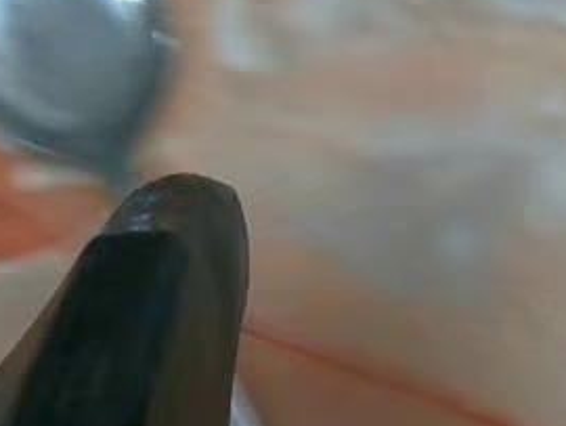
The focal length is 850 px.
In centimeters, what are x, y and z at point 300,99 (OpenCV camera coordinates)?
(0.4, -2.5, 19.3)

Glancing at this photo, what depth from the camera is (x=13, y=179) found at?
0.18 metres

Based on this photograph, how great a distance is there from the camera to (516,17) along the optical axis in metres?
0.21

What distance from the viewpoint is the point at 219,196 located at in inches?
3.89

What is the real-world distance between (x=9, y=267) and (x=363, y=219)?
2.76 inches

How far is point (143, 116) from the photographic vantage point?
0.623ft

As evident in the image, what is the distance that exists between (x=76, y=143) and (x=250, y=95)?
1.54 inches

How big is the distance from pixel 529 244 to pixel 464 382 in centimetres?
3.4

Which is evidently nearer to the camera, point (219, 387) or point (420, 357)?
point (219, 387)

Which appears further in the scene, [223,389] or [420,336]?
[420,336]

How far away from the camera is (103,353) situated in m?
0.07

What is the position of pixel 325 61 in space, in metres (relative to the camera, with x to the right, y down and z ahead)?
(0.010, -0.035, 0.200)

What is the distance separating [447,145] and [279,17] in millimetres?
55

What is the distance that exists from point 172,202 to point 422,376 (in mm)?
81

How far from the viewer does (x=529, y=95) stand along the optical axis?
7.54 inches

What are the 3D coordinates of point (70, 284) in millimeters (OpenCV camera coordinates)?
(-17, 6, 72)

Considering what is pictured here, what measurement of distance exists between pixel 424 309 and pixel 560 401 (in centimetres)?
3.1

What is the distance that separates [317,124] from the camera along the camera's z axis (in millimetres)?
189

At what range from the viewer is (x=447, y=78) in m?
0.20

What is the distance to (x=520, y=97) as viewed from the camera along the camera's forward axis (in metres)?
0.19

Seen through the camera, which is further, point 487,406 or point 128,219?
point 487,406
